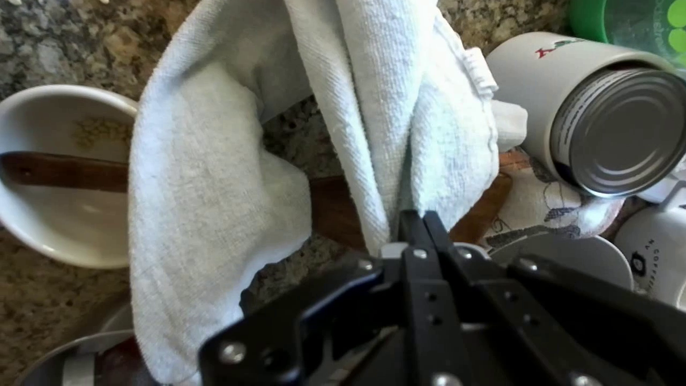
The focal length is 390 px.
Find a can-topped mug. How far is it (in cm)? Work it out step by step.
Position in the image: (528, 80)
Edge pixels: (571, 184), (598, 42)
Span in the image = √((598 - 571)² + (184 - 42)²) = 145 px
Physical span ≈ 8.8 cm
Distance from the camera = focal length · physical span / span in the image = 390 · 8.8 / 145 = 23.7 cm
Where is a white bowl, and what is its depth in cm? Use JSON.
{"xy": [65, 214], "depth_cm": 27.8}
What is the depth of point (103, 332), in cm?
24.2
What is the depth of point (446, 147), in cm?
15.9
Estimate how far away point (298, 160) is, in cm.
33.0
